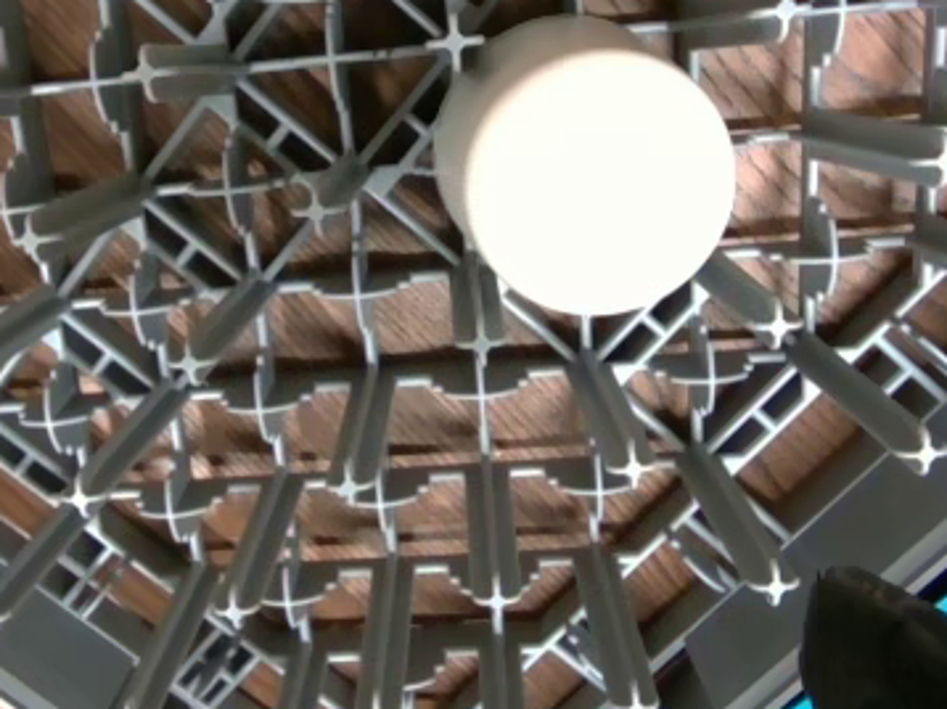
Q: gripper aperture needed for the white cup located at (583, 162) (cm)? Digits only.
A: 6.9
Q: I want to know how far the white cup located at (583, 162) is from the camera. Answer in cm. Digits only.
A: 17.8
